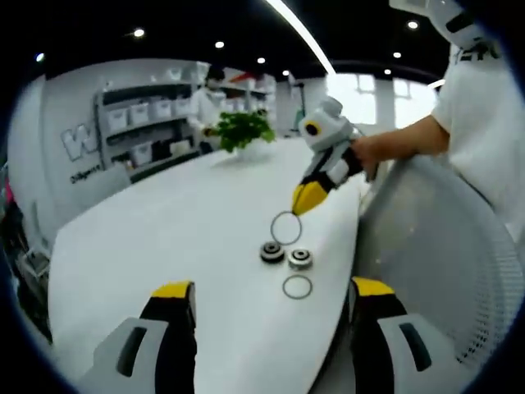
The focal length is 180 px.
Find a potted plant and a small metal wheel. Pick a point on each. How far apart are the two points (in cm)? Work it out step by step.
Potted plant: at (238, 129), depth ≈ 84.7 cm
Small metal wheel: at (272, 252), depth ≈ 28.3 cm
Gap in the image plane ≈ 48.8 cm
Depth gap = 84.7 − 28.3 = 56.4 cm
Distance = √(gap in the image plane² + depth gap²) = √(48.8² + 56.4²) = 74.6 cm
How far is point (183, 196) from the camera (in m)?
0.59
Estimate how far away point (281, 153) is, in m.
1.09
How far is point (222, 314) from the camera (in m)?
0.20
